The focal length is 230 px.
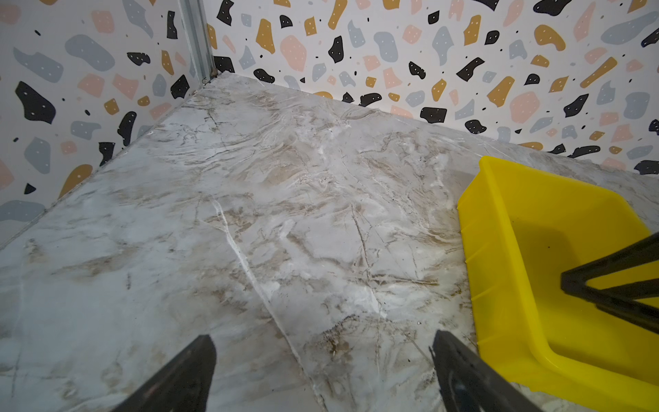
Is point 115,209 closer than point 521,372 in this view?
No

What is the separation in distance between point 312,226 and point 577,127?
627 millimetres

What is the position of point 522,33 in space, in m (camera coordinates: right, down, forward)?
(0.354, -0.308, 0.414)

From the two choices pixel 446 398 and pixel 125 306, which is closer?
pixel 446 398

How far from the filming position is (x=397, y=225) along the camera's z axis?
12.33 inches

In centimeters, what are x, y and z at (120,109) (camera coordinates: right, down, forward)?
(-33.2, -16.5, 37.5)

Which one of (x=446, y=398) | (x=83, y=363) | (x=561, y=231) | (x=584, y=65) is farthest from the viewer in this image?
(x=584, y=65)

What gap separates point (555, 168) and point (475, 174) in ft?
0.650

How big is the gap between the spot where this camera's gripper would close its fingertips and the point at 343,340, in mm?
136

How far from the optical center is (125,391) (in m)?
0.173

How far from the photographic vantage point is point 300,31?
466 mm

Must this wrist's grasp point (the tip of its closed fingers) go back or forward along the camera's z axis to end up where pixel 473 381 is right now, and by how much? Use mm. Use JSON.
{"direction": "back", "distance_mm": 24}

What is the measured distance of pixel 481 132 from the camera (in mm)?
542

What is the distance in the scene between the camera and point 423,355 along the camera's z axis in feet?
0.716

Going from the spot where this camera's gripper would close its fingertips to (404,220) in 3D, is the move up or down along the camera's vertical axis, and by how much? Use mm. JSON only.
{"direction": "up", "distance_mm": 47}

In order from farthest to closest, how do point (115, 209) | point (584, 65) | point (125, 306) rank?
point (584, 65) → point (115, 209) → point (125, 306)

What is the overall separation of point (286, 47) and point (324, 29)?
8.8 centimetres

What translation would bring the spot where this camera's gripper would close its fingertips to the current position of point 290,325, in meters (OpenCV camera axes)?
(-0.032, 0.044, 0.124)

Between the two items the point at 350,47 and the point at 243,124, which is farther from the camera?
the point at 350,47

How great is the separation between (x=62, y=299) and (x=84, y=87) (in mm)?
283

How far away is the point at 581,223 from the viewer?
1.045 feet

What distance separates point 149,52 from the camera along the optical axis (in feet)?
1.325

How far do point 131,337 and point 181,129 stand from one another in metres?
0.296

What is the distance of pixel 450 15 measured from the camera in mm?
413

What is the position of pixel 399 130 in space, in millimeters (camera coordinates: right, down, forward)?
(151, -166, 469)

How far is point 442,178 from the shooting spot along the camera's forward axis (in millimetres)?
391

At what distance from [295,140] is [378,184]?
0.160m
